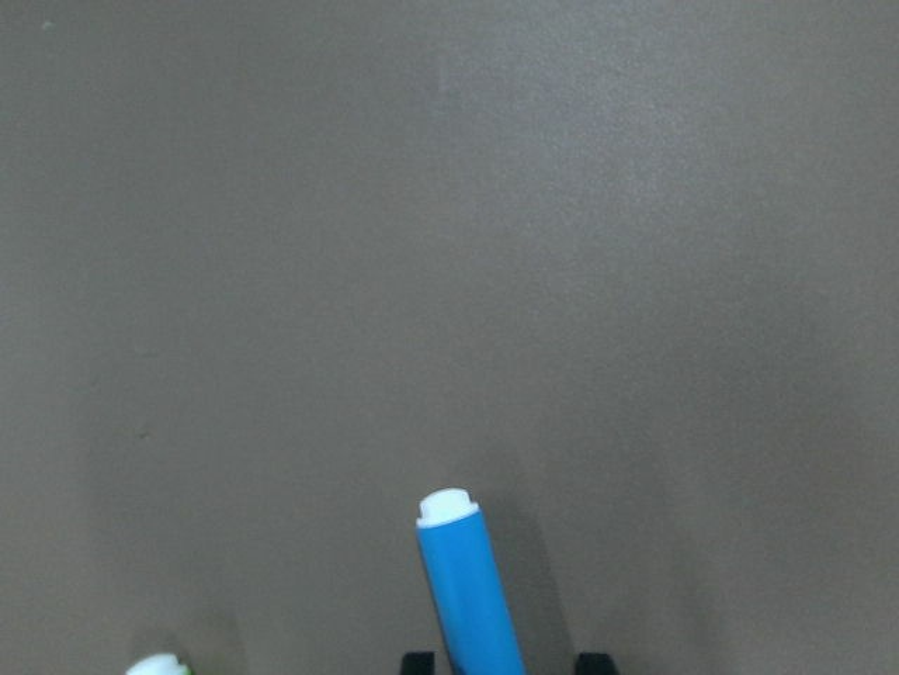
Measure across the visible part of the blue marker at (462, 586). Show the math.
Actual size: about 1.6 cm
Edges: (433, 595), (498, 577)
Apparent size = sqrt((498 - 433)^2 + (595 - 577)^2) = 67 px
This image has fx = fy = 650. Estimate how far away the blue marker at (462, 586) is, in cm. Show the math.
Distance from the camera = focal length * actual size / apparent size = 650 * 1.6 / 67 = 15.5 cm
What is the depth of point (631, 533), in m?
0.156
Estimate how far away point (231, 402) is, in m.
0.175
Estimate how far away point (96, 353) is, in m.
0.182
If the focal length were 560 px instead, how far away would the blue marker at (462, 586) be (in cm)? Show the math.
Distance from the camera = focal length * actual size / apparent size = 560 * 1.6 / 67 = 13.4 cm
